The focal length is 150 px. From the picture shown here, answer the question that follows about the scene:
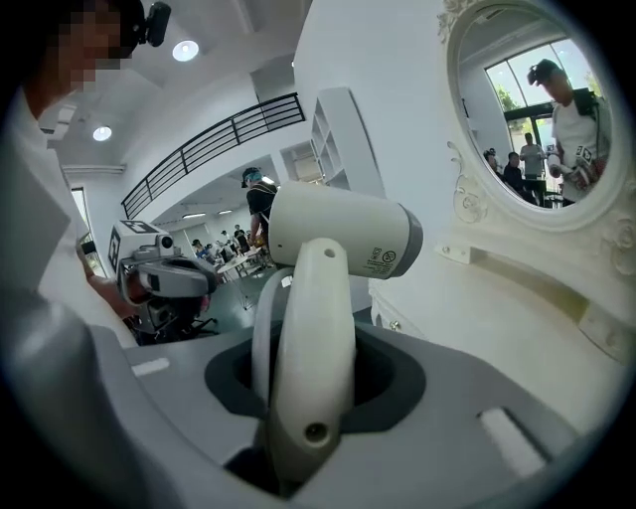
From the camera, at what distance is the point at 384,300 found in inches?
17.82

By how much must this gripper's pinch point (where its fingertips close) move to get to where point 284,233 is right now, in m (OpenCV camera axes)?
(-0.019, -0.066, 0.006)

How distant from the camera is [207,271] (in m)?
0.15

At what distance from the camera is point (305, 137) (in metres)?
2.71

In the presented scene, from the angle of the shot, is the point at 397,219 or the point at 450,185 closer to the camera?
the point at 397,219

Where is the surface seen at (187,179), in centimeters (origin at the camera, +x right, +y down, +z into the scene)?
(-322.4, -174.9, 278.8)

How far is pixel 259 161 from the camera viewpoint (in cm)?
301.0

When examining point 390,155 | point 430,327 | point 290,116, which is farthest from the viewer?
point 290,116

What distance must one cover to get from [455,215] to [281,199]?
0.71 metres

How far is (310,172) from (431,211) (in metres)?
4.78

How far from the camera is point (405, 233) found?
119 mm

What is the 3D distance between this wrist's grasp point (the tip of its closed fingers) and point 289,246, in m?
0.06

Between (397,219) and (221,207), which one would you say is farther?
(221,207)

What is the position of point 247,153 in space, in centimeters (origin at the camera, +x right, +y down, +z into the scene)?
(-152.5, -210.3, 275.1)

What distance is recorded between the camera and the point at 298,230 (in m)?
0.11

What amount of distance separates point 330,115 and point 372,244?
1.27m

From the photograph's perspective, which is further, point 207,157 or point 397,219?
point 207,157

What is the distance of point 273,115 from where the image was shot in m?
2.60

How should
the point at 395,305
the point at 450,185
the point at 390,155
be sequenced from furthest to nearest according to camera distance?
the point at 390,155
the point at 450,185
the point at 395,305

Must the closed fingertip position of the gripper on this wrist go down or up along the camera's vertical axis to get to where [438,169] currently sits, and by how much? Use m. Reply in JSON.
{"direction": "up", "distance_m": 0.397}

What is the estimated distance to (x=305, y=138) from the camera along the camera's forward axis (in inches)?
107.08

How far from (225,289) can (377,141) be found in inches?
148.28

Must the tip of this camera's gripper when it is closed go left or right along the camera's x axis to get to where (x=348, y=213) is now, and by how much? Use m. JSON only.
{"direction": "right", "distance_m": 0.031}

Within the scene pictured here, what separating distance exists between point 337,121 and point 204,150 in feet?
12.02

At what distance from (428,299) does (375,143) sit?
1.08 m

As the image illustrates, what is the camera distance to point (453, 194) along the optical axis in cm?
46.0

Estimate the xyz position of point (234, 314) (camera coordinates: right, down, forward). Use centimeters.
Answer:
(-129.1, 98.6, 202.2)
